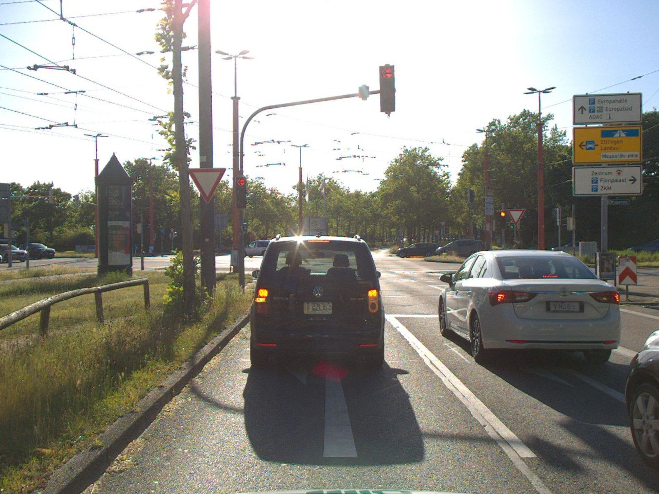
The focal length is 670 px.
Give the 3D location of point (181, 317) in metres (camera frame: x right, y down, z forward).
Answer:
(-2.55, 1.15, 11.47)

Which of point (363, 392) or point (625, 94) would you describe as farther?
point (625, 94)

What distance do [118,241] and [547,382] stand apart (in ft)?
82.4

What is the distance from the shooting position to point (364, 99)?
56.0ft

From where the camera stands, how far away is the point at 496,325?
8.46 m

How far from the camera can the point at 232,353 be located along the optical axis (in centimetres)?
943

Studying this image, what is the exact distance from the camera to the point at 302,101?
1766 centimetres

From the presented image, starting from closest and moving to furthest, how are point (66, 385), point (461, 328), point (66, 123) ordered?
point (66, 385)
point (461, 328)
point (66, 123)

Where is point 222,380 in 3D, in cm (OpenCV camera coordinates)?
(-121, 144, 754)

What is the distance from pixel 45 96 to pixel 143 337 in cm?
1626

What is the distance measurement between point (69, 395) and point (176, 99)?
7346 millimetres

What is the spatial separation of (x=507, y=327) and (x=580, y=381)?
3.42 feet

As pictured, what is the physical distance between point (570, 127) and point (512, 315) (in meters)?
16.2

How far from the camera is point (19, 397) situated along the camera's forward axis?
526 cm

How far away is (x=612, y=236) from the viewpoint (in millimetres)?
70201

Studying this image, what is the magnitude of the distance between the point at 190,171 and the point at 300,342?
7.40 m

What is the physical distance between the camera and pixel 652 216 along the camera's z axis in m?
67.3

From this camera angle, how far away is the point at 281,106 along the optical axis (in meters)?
17.7

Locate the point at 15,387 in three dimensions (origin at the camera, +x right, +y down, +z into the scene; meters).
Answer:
(-2.54, 1.08, 5.35)

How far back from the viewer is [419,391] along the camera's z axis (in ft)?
23.3

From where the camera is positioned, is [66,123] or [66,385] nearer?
[66,385]

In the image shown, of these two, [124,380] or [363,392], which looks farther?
[363,392]

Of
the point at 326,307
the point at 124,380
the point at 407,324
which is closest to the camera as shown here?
the point at 124,380
